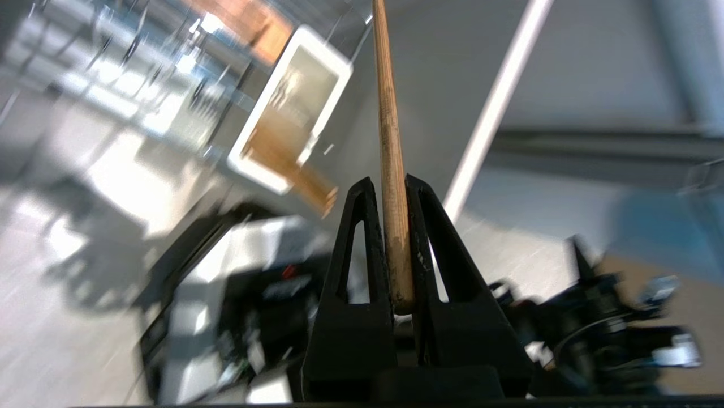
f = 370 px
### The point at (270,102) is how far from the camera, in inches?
about 16.4 in

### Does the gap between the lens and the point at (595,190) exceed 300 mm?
yes

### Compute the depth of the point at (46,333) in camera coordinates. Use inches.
about 31.7 in

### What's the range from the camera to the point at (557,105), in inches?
about 25.1 in

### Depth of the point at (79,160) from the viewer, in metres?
about 0.811 m

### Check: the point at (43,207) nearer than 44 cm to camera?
no

